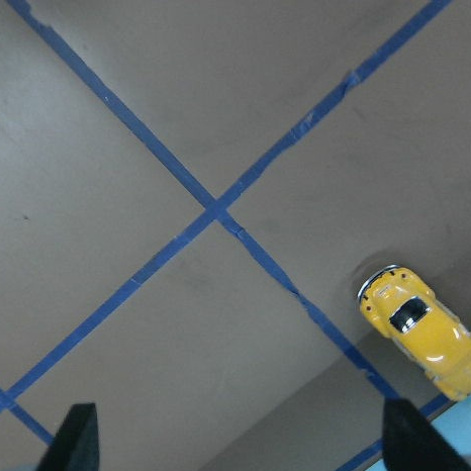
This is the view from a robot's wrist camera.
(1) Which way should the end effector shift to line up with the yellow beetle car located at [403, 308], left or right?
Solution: Right, I think.
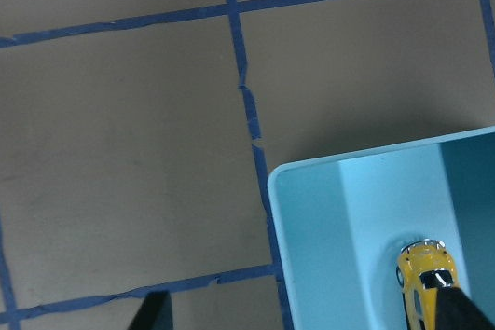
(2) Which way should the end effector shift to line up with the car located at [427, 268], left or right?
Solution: Right, I think.
